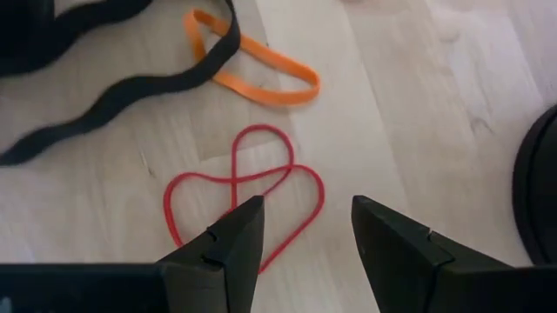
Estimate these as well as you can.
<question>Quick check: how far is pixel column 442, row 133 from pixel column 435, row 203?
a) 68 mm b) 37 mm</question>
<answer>b</answer>
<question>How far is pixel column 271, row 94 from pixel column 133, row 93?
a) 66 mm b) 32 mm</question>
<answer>a</answer>
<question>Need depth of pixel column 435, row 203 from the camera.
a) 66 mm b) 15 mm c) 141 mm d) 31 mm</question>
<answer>c</answer>
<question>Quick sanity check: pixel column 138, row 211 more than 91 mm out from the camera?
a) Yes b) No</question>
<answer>a</answer>
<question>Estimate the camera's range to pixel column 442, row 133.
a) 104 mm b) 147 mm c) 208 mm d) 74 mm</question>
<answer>b</answer>
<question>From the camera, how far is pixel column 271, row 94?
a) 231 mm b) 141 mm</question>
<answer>b</answer>
